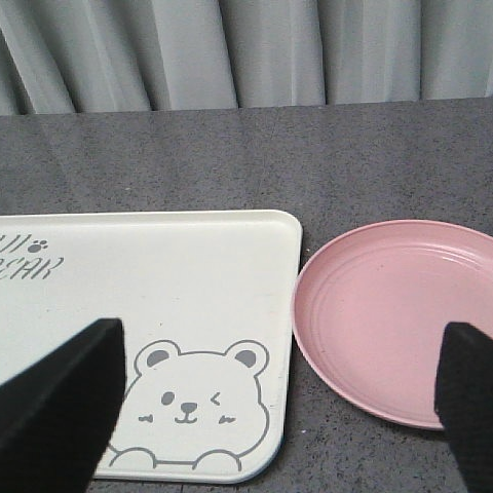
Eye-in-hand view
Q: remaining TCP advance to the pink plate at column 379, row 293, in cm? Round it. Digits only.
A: 27
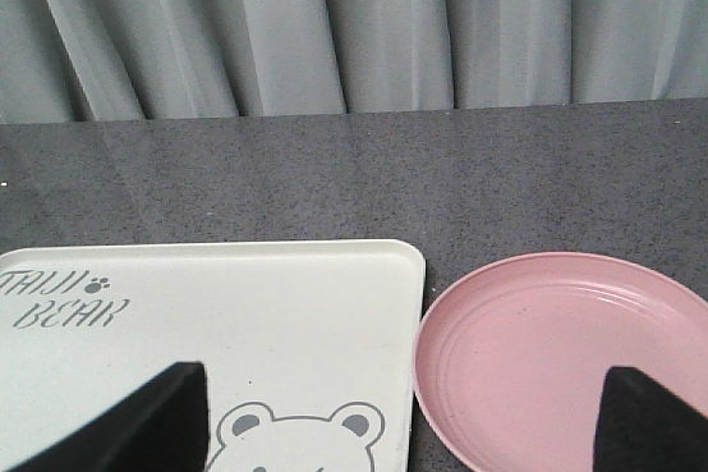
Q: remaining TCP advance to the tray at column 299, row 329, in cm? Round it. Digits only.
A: 31
